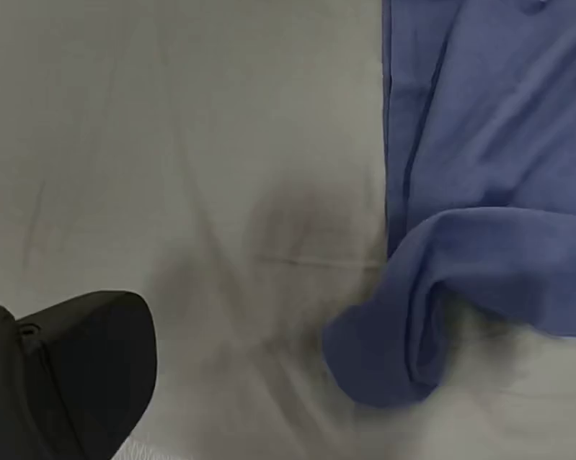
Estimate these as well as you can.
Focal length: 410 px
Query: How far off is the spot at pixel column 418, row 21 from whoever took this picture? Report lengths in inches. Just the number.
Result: 10
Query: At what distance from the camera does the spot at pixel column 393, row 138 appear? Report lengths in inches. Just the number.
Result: 9
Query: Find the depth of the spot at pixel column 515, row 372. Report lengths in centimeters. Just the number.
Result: 16
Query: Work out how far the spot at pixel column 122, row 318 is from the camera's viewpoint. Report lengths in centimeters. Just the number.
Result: 9
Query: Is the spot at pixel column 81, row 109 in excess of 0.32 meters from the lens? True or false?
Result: false
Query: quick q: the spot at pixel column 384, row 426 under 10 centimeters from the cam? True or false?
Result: false
